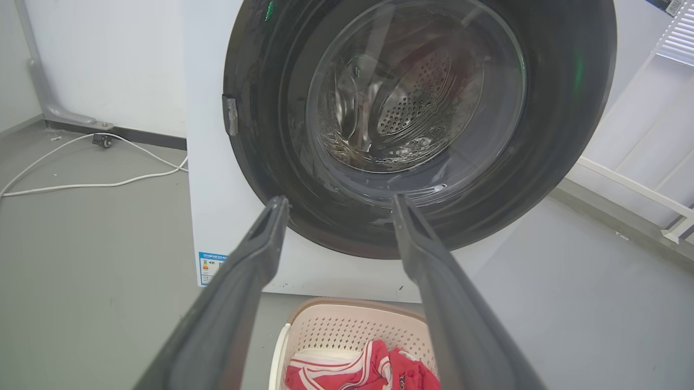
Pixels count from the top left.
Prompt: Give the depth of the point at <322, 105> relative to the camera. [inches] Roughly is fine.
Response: Maybe 16 inches.

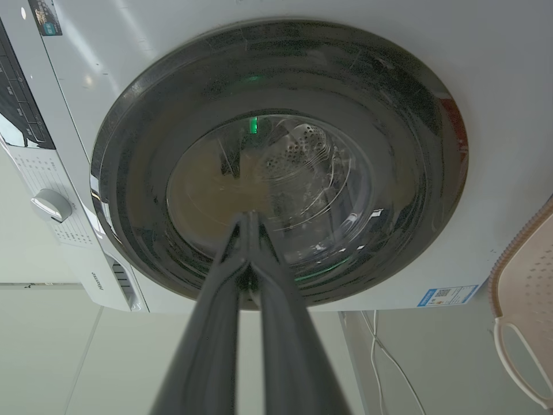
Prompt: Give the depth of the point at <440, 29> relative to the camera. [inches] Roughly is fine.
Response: Maybe 12 inches.

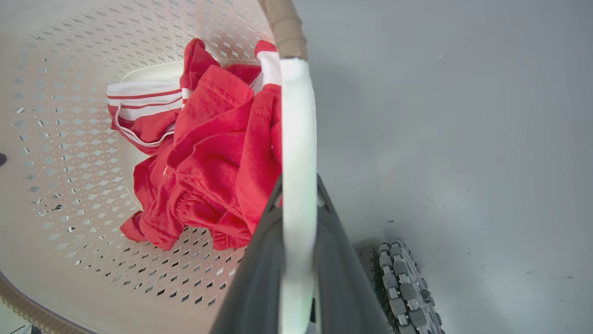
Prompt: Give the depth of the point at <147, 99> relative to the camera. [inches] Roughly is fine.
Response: Maybe 10 inches.

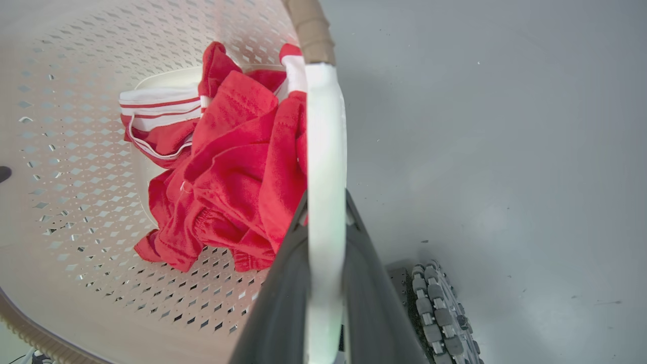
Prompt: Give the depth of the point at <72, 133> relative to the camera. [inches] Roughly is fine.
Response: Maybe 10 inches.

